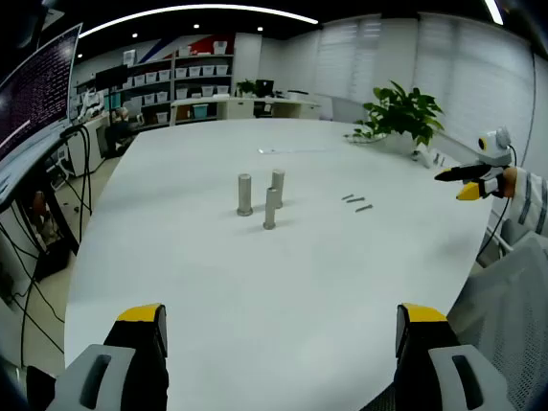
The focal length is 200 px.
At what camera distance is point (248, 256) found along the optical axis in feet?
0.832

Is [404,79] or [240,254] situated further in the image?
[404,79]

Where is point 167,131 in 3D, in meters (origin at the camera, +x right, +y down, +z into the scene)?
(-0.503, -0.357, 0.825)

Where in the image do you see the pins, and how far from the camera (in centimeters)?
(269, 206), 28.7 centimeters

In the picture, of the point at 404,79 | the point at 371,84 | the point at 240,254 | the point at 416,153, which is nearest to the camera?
the point at 240,254

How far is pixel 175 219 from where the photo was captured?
0.988 feet

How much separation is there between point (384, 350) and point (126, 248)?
0.354 meters

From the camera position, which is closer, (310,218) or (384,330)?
(384,330)

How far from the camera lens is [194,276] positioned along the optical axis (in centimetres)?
21.7

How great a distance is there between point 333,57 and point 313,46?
2.664 ft

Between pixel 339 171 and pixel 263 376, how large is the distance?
49.5 cm

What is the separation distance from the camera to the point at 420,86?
1806mm

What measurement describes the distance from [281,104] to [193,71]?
8.273 ft

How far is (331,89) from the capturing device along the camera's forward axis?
335.2cm

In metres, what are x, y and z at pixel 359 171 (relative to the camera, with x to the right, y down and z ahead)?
(0.249, -0.104, 0.553)

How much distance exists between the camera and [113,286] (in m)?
0.179

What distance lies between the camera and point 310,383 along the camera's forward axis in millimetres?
125

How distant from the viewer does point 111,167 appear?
2.283m
